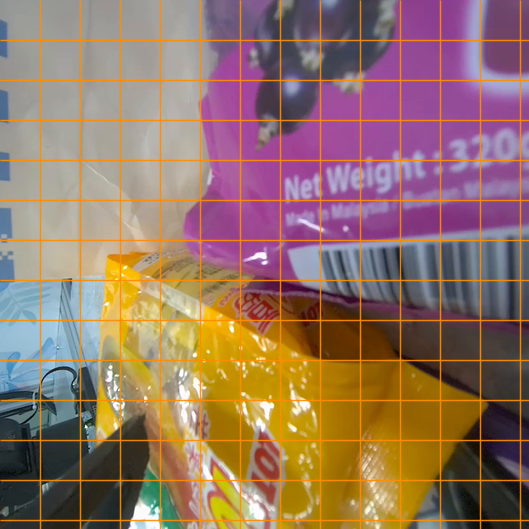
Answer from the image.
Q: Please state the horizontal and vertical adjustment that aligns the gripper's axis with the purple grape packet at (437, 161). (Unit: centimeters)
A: Just 2.2 cm right and 8.1 cm up.
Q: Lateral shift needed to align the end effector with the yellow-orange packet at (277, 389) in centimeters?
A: 0.4 cm left, more or less.
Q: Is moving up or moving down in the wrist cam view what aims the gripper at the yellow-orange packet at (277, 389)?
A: Camera frame says up.
